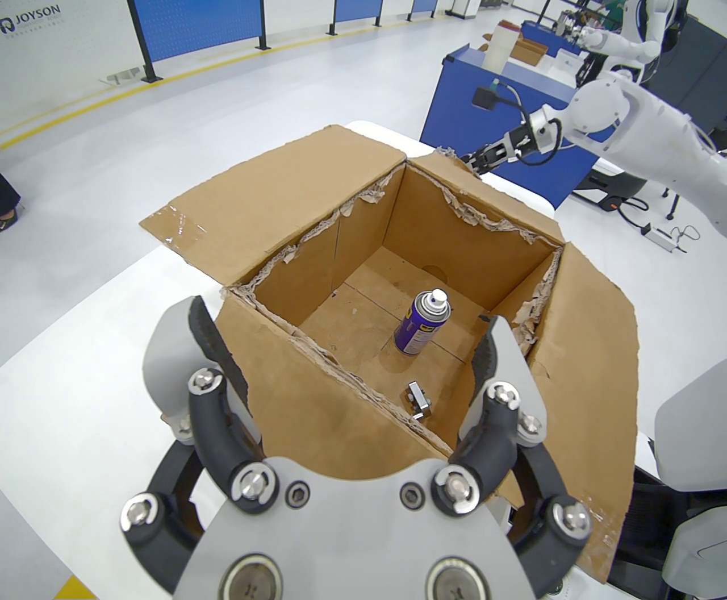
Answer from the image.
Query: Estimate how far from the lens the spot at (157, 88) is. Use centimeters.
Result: 215.2 cm.
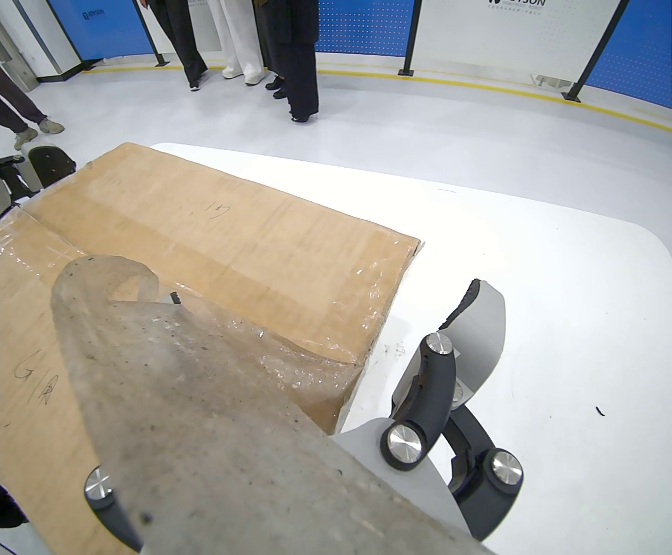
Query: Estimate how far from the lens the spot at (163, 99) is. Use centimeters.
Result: 215.5 cm.
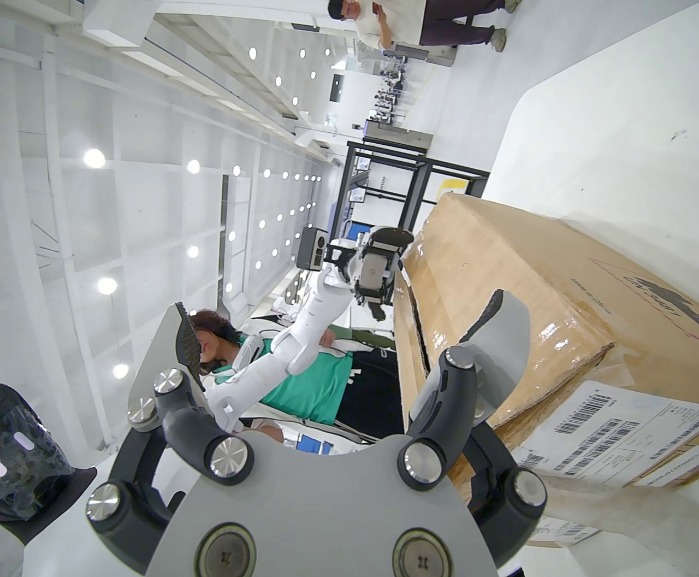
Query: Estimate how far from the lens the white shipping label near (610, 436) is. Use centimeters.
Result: 13.3 cm.
